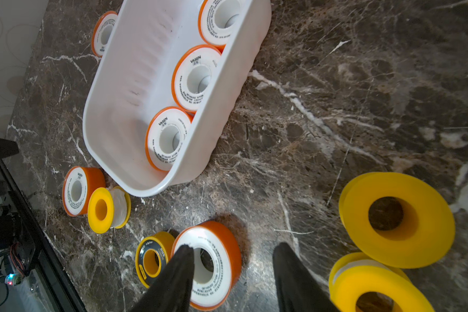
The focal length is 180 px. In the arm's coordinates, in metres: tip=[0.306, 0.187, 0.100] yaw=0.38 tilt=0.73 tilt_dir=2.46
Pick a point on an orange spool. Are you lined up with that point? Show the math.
Orange spool: at (85, 180)
Going straight down, the gripper lands at: (270, 219)
Offset right in the picture ~ -0.277 m
Offset up in the picture ~ 0.035 m
Picture right, in the arm's axes = (cos(yaw), sin(yaw)) = (cos(0.38), sin(0.38)) = (0.929, 0.371)
Picture up, in the arm's axes = (-sin(yaw), cos(yaw)) = (-0.371, 0.929)
Move = offset right * picture right + offset up * picture up = -0.277 * (0.929, 0.371) + 0.035 * (-0.371, 0.929) = (-0.270, -0.070) m
New position = tip + move = (0.306, 0.187) + (-0.270, -0.070) = (0.036, 0.117) m
Length of the move = sqrt((-0.270)**2 + (-0.070)**2) = 0.279 m
Lined up (within 0.02 m)? 0.279 >= 0.02, so no
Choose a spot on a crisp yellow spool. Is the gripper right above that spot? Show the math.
Crisp yellow spool: at (411, 246)
Going straight down, the gripper lands at: (270, 219)
Offset right in the picture ~ 0.097 m
Offset up in the picture ~ -0.003 m
Picture right, in the arm's axes = (cos(yaw), sin(yaw)) = (cos(0.38), sin(0.38)) = (0.929, 0.371)
Picture up, in the arm's axes = (-sin(yaw), cos(yaw)) = (-0.371, 0.929)
Move = offset right * picture right + offset up * picture up = 0.097 * (0.929, 0.371) + (-0.003) * (-0.371, 0.929) = (0.091, 0.033) m
New position = tip + move = (0.306, 0.187) + (0.091, 0.033) = (0.397, 0.220) m
Length of the move = sqrt(0.091**2 + 0.033**2) = 0.097 m
Lined up (within 0.02 m)? 0.097 >= 0.02, so no
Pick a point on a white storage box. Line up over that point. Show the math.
White storage box: at (154, 34)
Going straight down, the gripper lands at: (270, 219)
Offset right in the picture ~ -0.141 m
Offset up in the picture ~ 0.215 m
Picture right, in the arm's axes = (cos(yaw), sin(yaw)) = (cos(0.38), sin(0.38)) = (0.929, 0.371)
Picture up, in the arm's axes = (-sin(yaw), cos(yaw)) = (-0.371, 0.929)
Move = offset right * picture right + offset up * picture up = -0.141 * (0.929, 0.371) + 0.215 * (-0.371, 0.929) = (-0.211, 0.147) m
New position = tip + move = (0.306, 0.187) + (-0.211, 0.147) = (0.095, 0.334) m
Length of the move = sqrt((-0.211)**2 + 0.147**2) = 0.257 m
Already lined up (within 0.02 m)? 0.257 >= 0.02, so no
